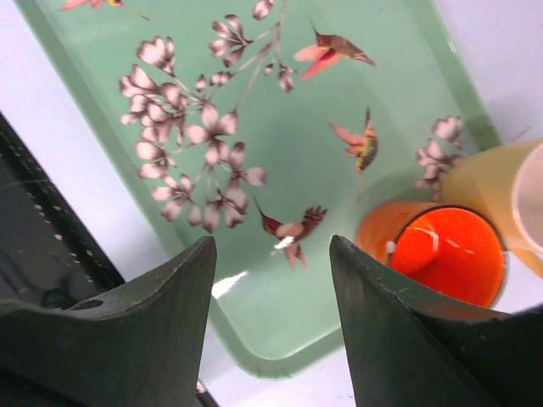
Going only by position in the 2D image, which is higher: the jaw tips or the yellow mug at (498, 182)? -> The yellow mug at (498, 182) is higher in the 2D image.
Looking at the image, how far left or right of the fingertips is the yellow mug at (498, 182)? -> Roughly 15.2 centimetres right.
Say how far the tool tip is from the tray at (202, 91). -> Something like 19.4 centimetres.
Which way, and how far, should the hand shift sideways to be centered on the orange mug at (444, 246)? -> My estimate is 15.4 centimetres right.
